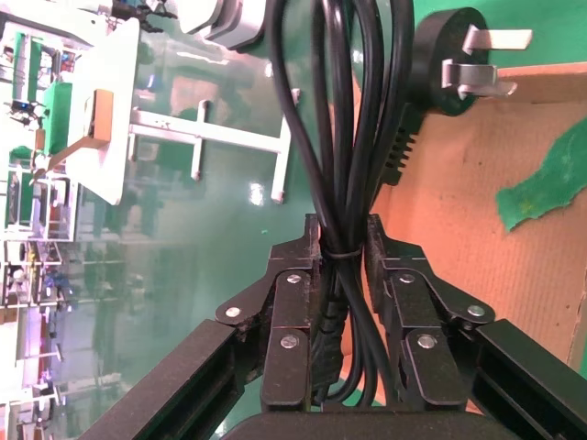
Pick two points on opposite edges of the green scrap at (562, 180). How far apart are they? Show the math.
Actual size: about 3.1 cm
Edge pixels: (544, 160), (576, 195)
Apparent size = sqrt((576 - 544)^2 + (195 - 160)^2) = 47 px
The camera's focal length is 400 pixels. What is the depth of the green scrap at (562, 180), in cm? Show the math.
Distance from the camera = focal length * actual size / apparent size = 400 * 3.1 / 47 = 26.4 cm
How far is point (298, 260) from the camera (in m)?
0.13
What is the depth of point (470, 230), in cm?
30.9
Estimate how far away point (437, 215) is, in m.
0.33
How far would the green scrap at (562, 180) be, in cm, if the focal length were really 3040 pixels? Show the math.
Distance from the camera = focal length * actual size / apparent size = 3040 * 3.1 / 47 = 200.5 cm
